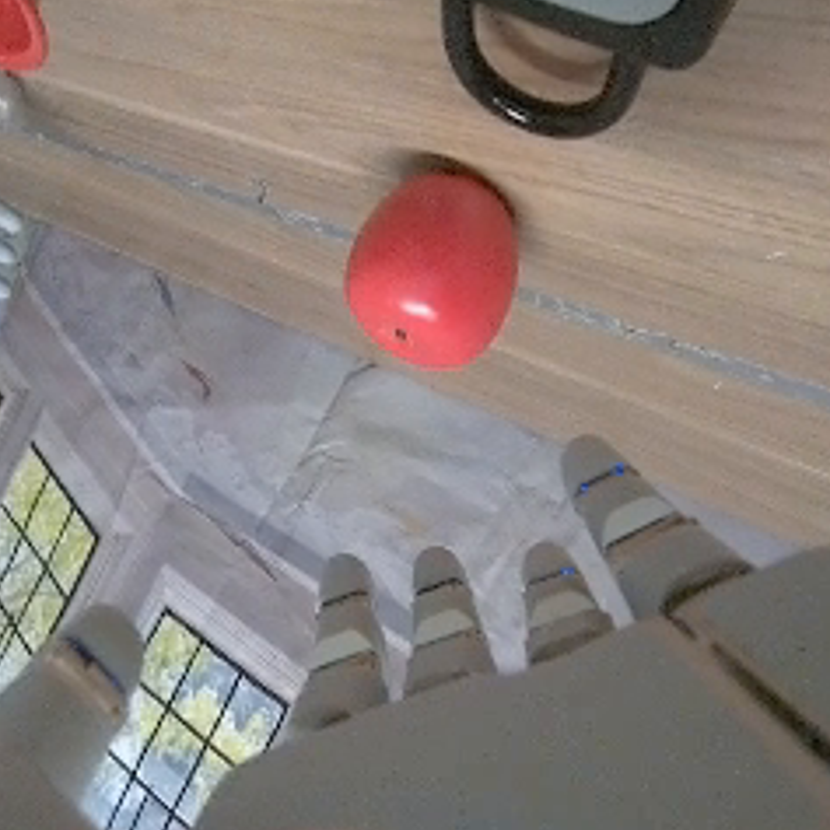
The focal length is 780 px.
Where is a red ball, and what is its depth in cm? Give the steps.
Position in the image: (432, 253)
Edge pixels: (348, 269), (516, 269)
Size in the image = 516 - 348 = 168 px
Physical size ≈ 7.4 cm
Depth = focal length × physical size / size in the image = 780 × 7.4 / 168 = 34.4 cm
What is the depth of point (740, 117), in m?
0.230
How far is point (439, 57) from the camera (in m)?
0.279
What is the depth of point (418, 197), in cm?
33.9
